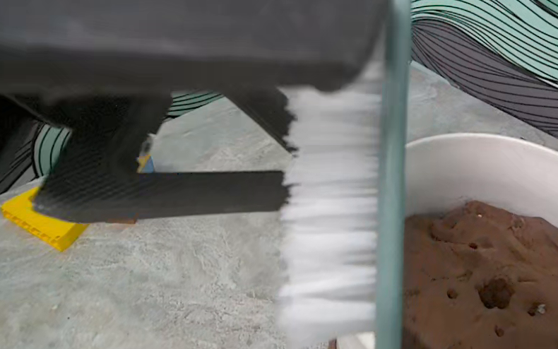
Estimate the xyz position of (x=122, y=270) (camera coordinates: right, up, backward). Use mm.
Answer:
(-136, -78, -484)

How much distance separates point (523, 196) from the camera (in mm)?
312

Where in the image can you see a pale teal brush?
[330, 213]

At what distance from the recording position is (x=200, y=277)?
1.530 feet

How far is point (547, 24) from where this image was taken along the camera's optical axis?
0.571m

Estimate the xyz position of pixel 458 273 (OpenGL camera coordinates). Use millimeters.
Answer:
(111, -56, -282)

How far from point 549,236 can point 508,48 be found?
432mm

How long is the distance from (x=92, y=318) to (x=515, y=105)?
589 millimetres

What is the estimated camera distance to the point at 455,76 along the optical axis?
28.27 inches

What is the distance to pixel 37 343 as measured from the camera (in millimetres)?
452

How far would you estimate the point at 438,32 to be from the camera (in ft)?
2.361

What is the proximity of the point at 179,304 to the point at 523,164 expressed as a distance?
1.016 ft

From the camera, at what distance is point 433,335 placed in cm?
26.3

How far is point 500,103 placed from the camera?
678 mm
